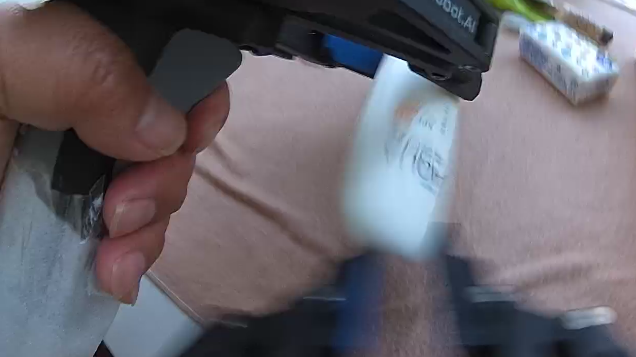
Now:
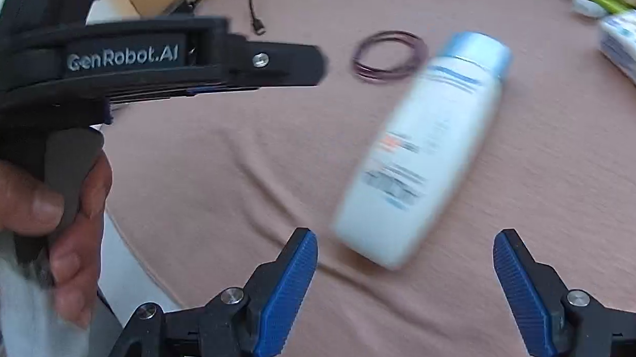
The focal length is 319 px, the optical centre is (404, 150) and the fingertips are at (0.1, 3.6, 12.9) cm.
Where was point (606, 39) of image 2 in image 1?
[524, 44]
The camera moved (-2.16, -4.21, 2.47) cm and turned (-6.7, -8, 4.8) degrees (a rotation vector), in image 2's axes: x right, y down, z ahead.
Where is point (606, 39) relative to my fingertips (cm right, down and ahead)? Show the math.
Same point in image 1: (524, 44)
Lens distortion: too large to triangulate
Estimated depth ≈ 18.2 cm
Right of the camera ≈ 14.3 cm
Down from the camera ≈ -7.8 cm
From the fingertips = (right, down, depth) - fingertips = (14.3, -7.8, 18.2) - (0.1, 3.6, 12.9) = (14.2, -11.4, 5.3) cm
Is that point where the fingertips would close? no
